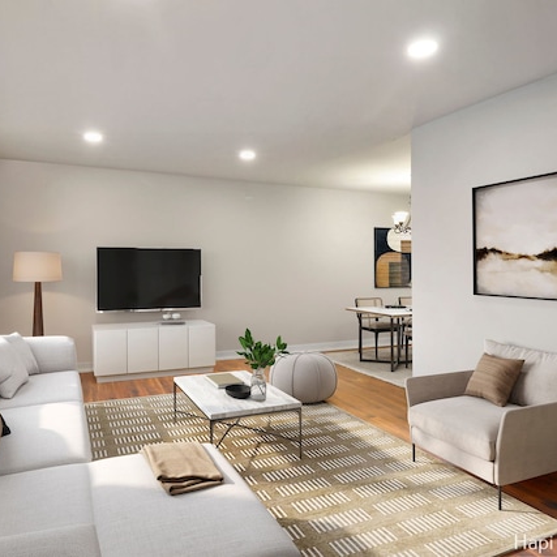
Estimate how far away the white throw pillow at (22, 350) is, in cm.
375.6
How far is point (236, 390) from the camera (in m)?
3.34
